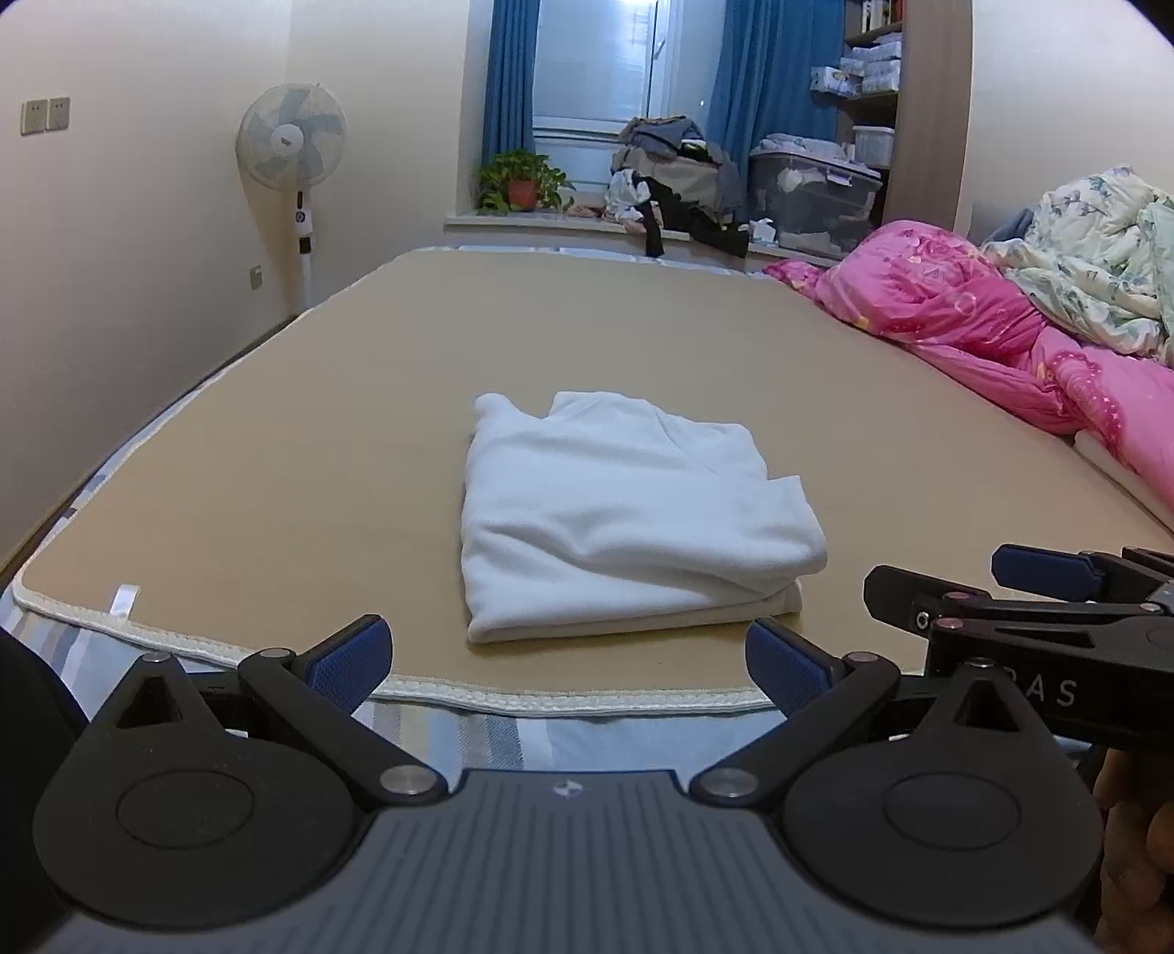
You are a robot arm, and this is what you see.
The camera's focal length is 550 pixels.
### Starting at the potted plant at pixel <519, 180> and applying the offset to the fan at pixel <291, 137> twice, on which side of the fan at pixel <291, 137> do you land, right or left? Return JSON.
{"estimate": "left"}

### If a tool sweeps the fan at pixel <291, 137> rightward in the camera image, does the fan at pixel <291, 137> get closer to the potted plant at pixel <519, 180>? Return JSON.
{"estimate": "yes"}

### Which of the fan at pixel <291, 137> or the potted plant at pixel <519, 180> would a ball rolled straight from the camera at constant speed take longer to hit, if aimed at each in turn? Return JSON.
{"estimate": "the potted plant"}

